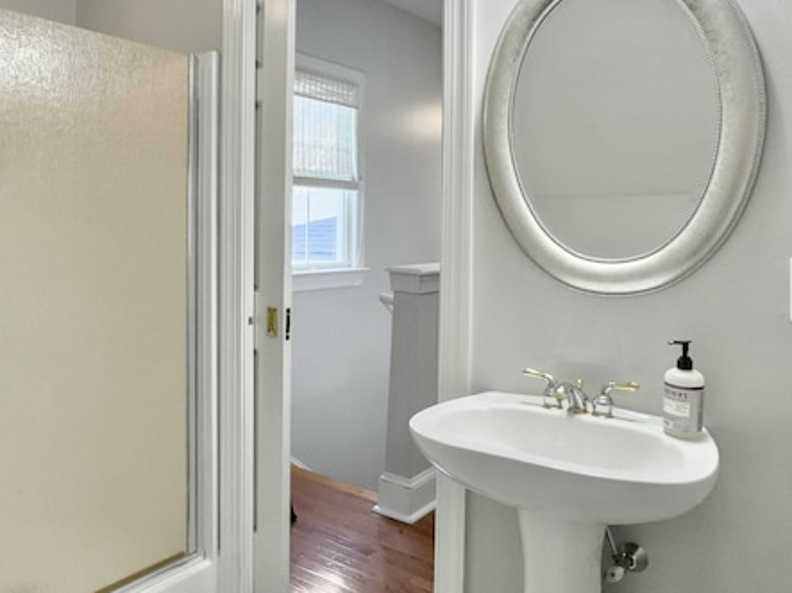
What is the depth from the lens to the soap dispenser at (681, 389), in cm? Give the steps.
Opposite edges: (685, 339), (681, 439)
Actual size across the view ≈ 18.9 cm
Size in the image = √((685 − 681)² + (439 − 339)²) = 100 px
Focal length ≈ 650 px
Distance from the camera = focal length × actual size / size in the image = 650 × 18.9 / 100 = 122.8 cm
